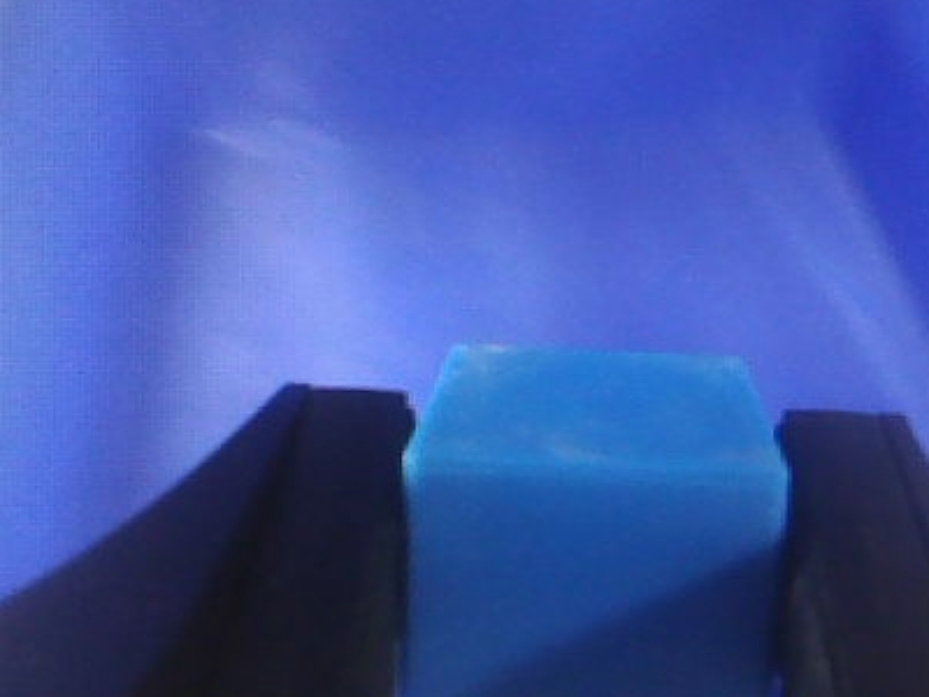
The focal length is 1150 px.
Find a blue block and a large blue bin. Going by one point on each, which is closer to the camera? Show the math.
Blue block: at (600, 496), depth ≈ 9.9 cm
Large blue bin: at (356, 66), depth ≈ 48.4 cm
Compare the depths: 9.9 < 48.4
Closer to the camera: blue block
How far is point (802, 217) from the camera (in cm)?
49.0
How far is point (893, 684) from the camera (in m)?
0.075
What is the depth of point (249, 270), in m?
0.444
